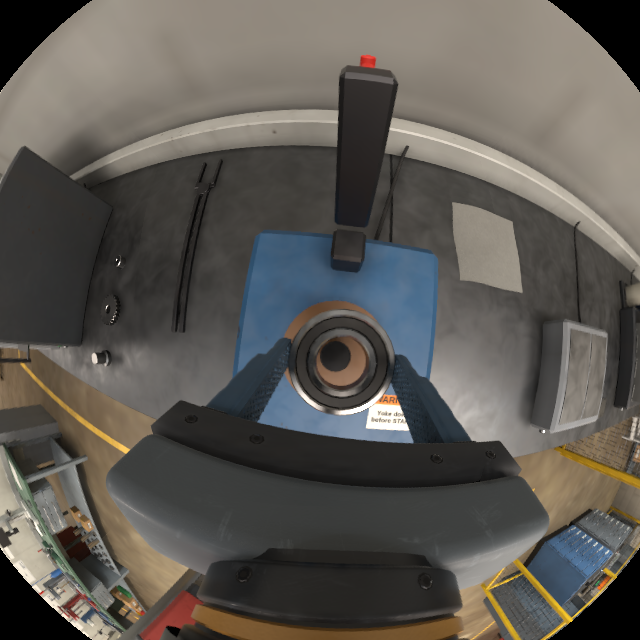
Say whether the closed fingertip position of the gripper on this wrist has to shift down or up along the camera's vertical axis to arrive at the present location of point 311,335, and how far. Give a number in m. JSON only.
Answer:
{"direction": "up", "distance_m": 0.022}

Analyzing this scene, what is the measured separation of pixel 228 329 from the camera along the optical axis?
0.405 metres

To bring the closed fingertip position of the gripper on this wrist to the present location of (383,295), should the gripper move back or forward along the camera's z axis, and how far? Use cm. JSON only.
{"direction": "forward", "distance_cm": 10.3}

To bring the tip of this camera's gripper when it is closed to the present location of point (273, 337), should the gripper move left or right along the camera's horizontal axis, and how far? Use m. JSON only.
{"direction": "left", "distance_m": 0.081}

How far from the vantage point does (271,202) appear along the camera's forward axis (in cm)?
42.6

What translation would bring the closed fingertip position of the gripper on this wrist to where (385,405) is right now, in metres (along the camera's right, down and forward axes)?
(0.068, 0.079, 0.088)

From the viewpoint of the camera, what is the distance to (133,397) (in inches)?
15.80

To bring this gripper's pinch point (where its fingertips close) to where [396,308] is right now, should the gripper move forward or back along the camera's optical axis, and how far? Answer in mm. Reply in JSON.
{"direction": "forward", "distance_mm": 100}

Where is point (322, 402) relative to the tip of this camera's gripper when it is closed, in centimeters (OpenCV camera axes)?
(-1.7, 3.4, -1.5)

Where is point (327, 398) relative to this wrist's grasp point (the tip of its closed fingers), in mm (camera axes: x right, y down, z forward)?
(-13, 31, -15)

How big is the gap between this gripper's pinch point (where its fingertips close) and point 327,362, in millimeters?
51

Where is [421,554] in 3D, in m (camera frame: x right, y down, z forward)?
(0.022, 0.050, 0.029)

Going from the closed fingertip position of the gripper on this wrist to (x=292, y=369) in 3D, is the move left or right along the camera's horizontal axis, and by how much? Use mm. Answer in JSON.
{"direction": "left", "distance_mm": 42}

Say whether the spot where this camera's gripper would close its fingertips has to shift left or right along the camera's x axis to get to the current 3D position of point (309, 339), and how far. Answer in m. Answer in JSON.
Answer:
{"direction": "left", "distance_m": 0.028}

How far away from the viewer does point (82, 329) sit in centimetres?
42.0

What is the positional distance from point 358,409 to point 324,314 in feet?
0.276

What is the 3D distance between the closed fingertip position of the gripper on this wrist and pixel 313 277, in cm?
14.5

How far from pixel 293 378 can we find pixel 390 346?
8.4 cm

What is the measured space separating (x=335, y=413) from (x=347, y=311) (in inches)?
3.37

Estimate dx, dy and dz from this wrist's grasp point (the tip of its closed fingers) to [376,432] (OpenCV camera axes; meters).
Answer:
(0.057, 0.117, 0.085)
